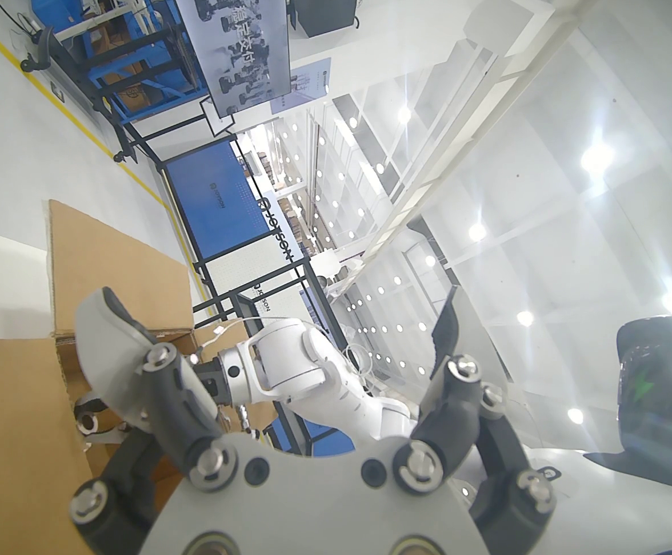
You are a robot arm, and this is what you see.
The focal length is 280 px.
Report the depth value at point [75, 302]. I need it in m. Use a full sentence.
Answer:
The depth of point [75, 302] is 0.215m.
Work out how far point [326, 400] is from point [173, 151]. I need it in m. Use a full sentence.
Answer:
Going straight from point [326, 400] to point [173, 151] covers 3.917m.
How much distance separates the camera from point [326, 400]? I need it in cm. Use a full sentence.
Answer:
The camera sees point [326, 400] at a depth of 37.5cm.
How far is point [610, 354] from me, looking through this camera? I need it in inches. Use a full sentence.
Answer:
Seen from the camera, point [610, 354] lies at a depth of 157.4in.
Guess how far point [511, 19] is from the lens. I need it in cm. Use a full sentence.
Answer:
From where the picture was taken, point [511, 19] is about 324.6cm away.
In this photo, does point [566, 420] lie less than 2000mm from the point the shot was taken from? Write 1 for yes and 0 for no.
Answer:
0
